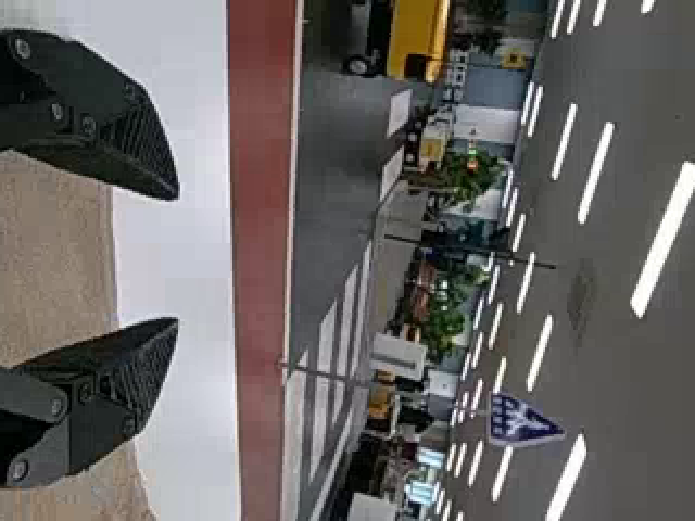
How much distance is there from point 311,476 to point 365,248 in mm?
3011

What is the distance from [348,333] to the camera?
6317mm

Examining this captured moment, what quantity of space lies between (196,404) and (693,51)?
4.843m

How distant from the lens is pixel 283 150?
2.890 metres

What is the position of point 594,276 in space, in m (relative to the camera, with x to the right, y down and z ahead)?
(2.760, 0.182, 5.269)

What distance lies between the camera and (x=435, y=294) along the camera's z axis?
13301 mm

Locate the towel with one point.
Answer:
(35, 261)

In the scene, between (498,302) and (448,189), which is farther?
(498,302)

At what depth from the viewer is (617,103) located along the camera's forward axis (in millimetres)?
5541

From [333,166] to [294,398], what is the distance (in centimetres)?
211.4

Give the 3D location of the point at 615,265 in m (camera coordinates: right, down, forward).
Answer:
(2.675, 0.054, 4.691)

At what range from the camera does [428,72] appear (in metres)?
3.749

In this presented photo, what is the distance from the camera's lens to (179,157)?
1.356 feet

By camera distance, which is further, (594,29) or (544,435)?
(594,29)

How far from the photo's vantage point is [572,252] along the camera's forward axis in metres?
6.393

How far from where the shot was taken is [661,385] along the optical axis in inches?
133.05

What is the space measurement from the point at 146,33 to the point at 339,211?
4.352 meters

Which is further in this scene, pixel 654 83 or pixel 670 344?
pixel 654 83
